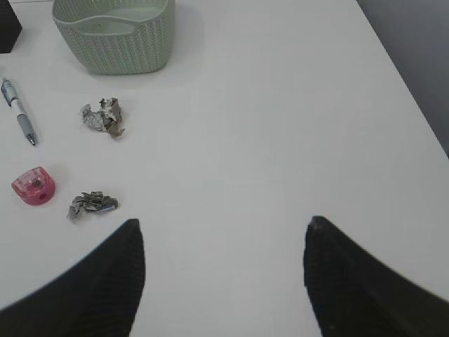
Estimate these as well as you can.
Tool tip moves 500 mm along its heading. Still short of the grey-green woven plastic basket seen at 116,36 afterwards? No.
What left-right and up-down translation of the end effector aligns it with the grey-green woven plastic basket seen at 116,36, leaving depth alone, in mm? Left 128 mm, up 29 mm.
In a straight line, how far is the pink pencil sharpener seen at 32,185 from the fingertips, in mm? Roughly 327 mm.
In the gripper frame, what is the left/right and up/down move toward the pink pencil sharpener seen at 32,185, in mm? Left 201 mm, down 111 mm.
